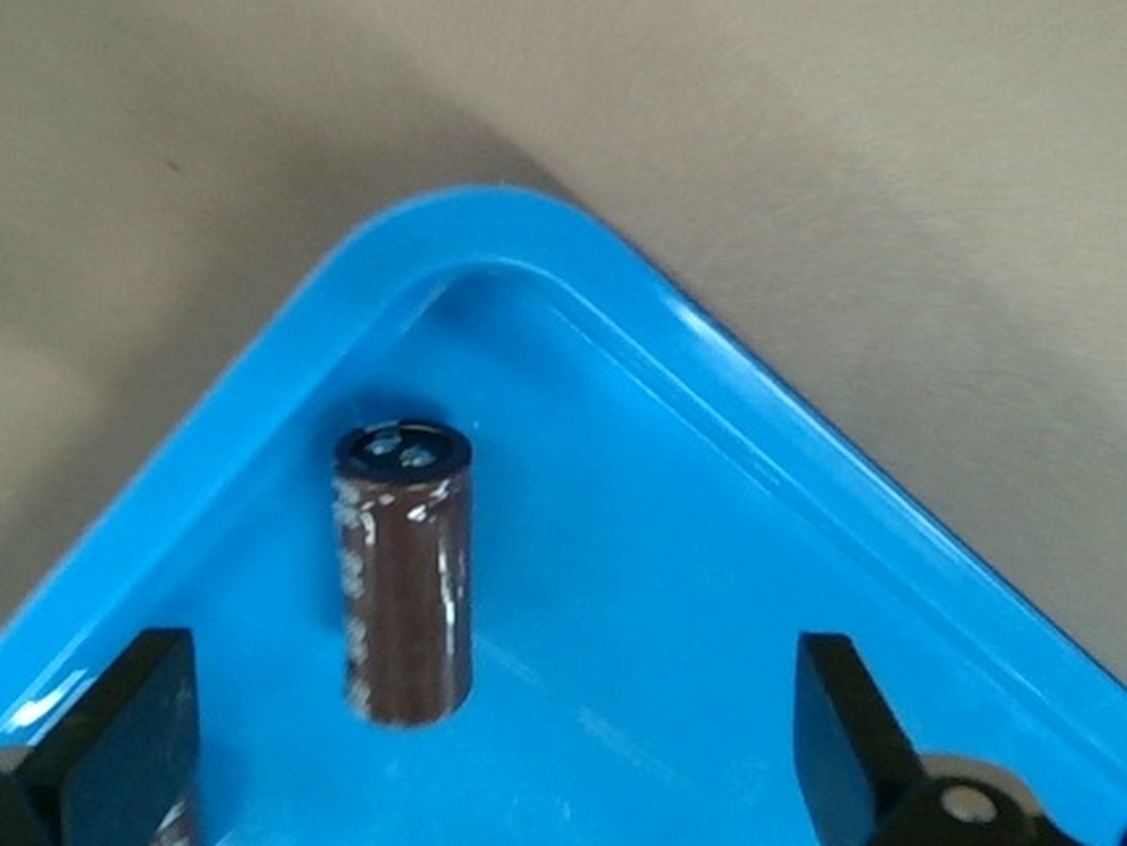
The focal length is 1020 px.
In the real world, the longest dimension of the brown electrolytic capacitor is about 6.5 cm.
The true width of the brown electrolytic capacitor is 2.7 cm.
